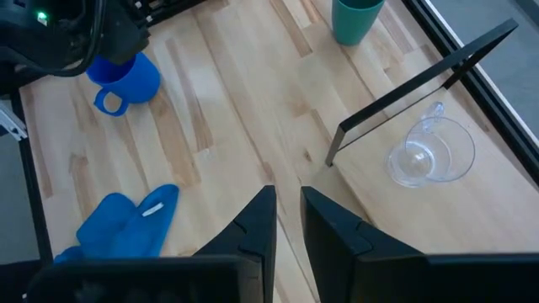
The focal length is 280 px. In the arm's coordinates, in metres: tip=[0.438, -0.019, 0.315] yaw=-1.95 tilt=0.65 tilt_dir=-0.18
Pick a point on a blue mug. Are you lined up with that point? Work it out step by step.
Blue mug: at (126, 80)
Going straight down, the gripper lands at: (306, 219)
Error right in the picture ≈ -0.265 m
Error up in the picture ≈ 0.203 m
Picture right, in the arm's axes = (cos(yaw), sin(yaw)) = (cos(-1.95), sin(-1.95)) = (-0.370, -0.929)
Picture up, in the arm's axes = (-sin(yaw), cos(yaw)) = (0.929, -0.370)
Move = error right × picture right + error up × picture up = -0.265 × (-0.370, -0.929) + 0.203 × (0.929, -0.370) = (0.287, 0.171) m
Goal = tip + move = (0.438, -0.019) + (0.287, 0.171) = (0.725, 0.152) m
Distance to move = √(0.287² + 0.171²) = 0.334 m
Lined up (within 0.02 m)? 0.334 ≥ 0.02, so no
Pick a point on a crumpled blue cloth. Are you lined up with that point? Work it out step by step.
Crumpled blue cloth: at (126, 223)
Going straight down, the gripper lands at: (306, 219)
Error right in the picture ≈ -0.282 m
Error up in the picture ≈ -0.008 m
Picture right, in the arm's axes = (cos(yaw), sin(yaw)) = (cos(-1.95), sin(-1.95)) = (-0.370, -0.929)
Picture up, in the arm's axes = (-sin(yaw), cos(yaw)) = (0.929, -0.370)
Move = error right × picture right + error up × picture up = -0.282 × (-0.370, -0.929) + (-0.008) × (0.929, -0.370) = (0.097, 0.265) m
Goal = tip + move = (0.438, -0.019) + (0.097, 0.265) = (0.535, 0.246) m
Distance to move = √(0.097² + 0.265²) = 0.282 m
Lined up (within 0.02 m)? 0.282 ≥ 0.02, so no
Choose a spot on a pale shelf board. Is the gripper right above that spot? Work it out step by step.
Pale shelf board: at (404, 219)
Going straight down, the gripper lands at: (306, 219)
Error right in the picture ≈ 0.129 m
Error up in the picture ≈ -0.001 m
Picture right, in the arm's axes = (cos(yaw), sin(yaw)) = (cos(-1.95), sin(-1.95)) = (-0.370, -0.929)
Picture up, in the arm's axes = (-sin(yaw), cos(yaw)) = (0.929, -0.370)
Move = error right × picture right + error up × picture up = 0.129 × (-0.370, -0.929) + (-0.001) × (0.929, -0.370) = (-0.049, -0.119) m
Goal = tip + move = (0.438, -0.019) + (-0.049, -0.119) = (0.389, -0.138) m
Distance to move = √((-0.049)² + (-0.119)²) = 0.129 m
Lined up (within 0.02 m)? 0.129 ≥ 0.02, so no
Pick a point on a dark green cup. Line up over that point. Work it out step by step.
Dark green cup: at (355, 18)
Going straight down, the gripper lands at: (306, 219)
Error right in the picture ≈ 0.082 m
Error up in the picture ≈ 0.283 m
Picture right, in the arm's axes = (cos(yaw), sin(yaw)) = (cos(-1.95), sin(-1.95)) = (-0.370, -0.929)
Picture up, in the arm's axes = (-sin(yaw), cos(yaw)) = (0.929, -0.370)
Move = error right × picture right + error up × picture up = 0.082 × (-0.370, -0.929) + 0.283 × (0.929, -0.370) = (0.233, -0.181) m
Goal = tip + move = (0.438, -0.019) + (0.233, -0.181) = (0.671, -0.200) m
Distance to move = √(0.233² + (-0.181)²) = 0.295 m
Already lined up (within 0.02 m)? 0.295 ≥ 0.02, so no
